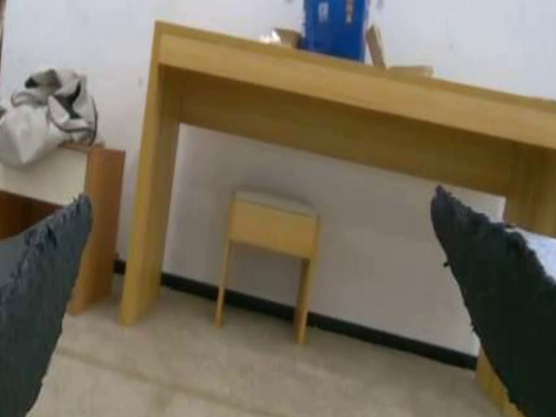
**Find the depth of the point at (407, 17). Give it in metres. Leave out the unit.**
1.776

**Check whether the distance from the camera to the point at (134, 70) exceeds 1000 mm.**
Yes

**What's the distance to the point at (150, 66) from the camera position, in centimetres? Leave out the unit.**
138.1

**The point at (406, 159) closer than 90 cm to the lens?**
No

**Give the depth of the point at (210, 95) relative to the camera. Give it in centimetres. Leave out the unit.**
170.3

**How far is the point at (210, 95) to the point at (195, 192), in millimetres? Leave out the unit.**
341

